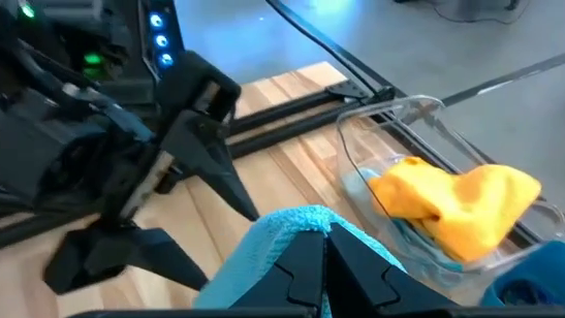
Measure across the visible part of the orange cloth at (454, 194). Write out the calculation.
True size ≈ 15.1 cm
Edge pixels: (401, 161), (510, 229)
Size in the image = √((510 - 401)² + (229 - 161)²) = 128 px
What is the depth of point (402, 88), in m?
2.182
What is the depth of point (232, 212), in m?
0.475
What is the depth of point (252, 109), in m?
0.626
